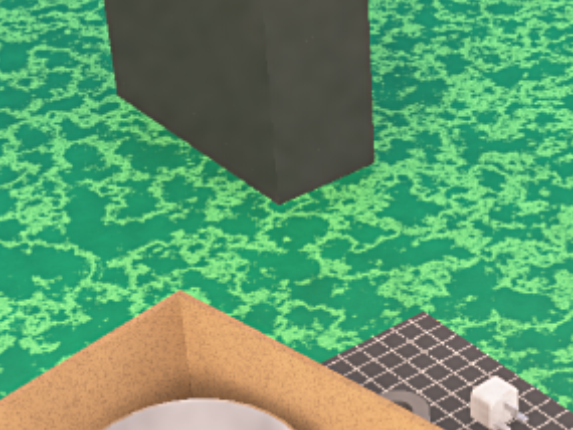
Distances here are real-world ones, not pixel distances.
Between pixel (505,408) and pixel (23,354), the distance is 1.33 m.
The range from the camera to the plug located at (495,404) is 1.48 m.
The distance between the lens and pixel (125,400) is 1.41 m.
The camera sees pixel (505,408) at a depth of 1.49 m.
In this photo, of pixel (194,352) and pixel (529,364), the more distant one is pixel (529,364).
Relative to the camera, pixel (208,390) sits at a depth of 1.46 m.
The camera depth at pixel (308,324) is 2.68 m.
